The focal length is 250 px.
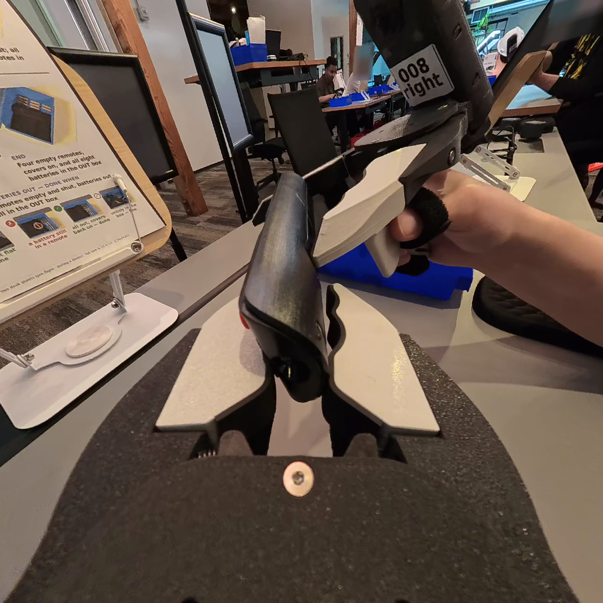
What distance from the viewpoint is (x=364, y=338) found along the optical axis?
0.09 meters

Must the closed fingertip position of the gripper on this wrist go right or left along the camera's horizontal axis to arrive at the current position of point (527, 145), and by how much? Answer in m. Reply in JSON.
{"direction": "right", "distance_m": 0.951}

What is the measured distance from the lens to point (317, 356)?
0.246 feet

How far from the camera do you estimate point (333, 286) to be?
122 millimetres

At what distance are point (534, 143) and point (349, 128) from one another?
370.8 centimetres

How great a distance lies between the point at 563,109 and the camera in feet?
4.37

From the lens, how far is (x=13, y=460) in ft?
0.89

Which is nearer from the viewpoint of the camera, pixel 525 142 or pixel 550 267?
pixel 550 267

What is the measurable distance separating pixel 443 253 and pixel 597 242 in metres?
0.11

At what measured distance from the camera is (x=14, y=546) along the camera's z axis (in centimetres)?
21.4

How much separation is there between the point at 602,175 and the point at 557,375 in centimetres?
199.2

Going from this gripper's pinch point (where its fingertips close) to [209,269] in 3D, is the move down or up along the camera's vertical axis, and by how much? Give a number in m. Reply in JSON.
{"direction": "up", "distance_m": 0.059}

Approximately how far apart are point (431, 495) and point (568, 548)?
0.804ft

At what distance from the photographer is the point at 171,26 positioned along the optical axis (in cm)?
384.7

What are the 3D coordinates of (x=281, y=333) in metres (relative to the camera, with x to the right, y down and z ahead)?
(-0.005, 0.009, 0.070)

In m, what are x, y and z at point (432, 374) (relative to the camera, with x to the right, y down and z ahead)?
(0.040, 0.022, 0.077)

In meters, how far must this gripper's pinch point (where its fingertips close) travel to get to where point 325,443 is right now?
0.18

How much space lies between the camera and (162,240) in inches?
14.28

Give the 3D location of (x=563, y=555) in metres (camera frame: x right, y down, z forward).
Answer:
(0.179, 0.174, 0.173)

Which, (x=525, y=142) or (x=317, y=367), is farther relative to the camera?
(x=525, y=142)

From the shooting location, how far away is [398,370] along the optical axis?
78mm

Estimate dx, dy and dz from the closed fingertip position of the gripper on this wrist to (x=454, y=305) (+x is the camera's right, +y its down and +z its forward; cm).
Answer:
(22.4, 1.4, 22.6)

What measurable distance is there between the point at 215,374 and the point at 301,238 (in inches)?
2.73

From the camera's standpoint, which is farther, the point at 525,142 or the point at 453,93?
the point at 525,142

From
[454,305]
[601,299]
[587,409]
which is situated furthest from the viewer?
[454,305]

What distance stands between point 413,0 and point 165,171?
939 mm

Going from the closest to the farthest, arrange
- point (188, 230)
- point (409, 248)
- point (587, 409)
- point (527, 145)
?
1. point (409, 248)
2. point (587, 409)
3. point (527, 145)
4. point (188, 230)
